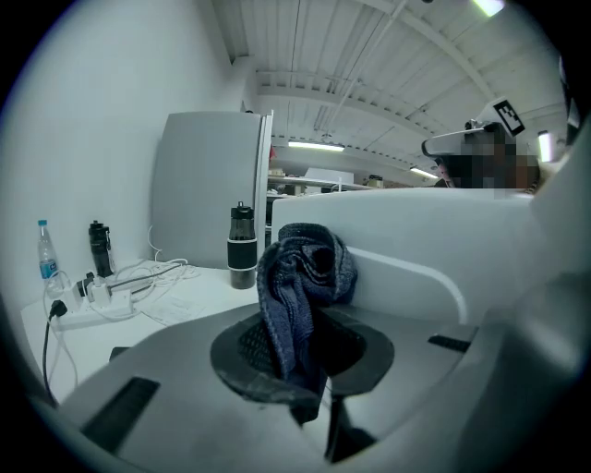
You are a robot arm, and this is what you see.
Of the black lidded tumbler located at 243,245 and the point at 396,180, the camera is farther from the point at 396,180.
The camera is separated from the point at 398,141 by 2.4 metres.
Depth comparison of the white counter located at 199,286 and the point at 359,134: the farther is the point at 359,134.
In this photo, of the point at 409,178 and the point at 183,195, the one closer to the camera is the point at 183,195.
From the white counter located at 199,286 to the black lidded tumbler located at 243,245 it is 0.2 metres.
